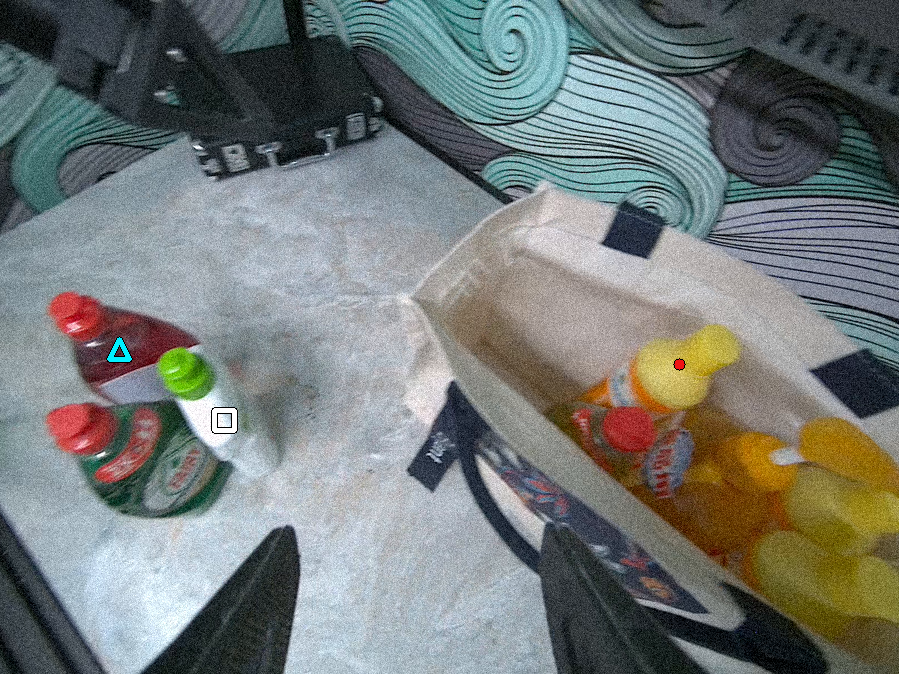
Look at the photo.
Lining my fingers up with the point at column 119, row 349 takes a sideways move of 9.4 in to the left.
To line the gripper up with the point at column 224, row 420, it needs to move 5.9 in to the left.
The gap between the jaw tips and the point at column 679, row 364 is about 10.4 in.
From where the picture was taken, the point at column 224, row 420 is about 11.8 in away.
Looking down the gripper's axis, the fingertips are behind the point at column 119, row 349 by 8.0 in.
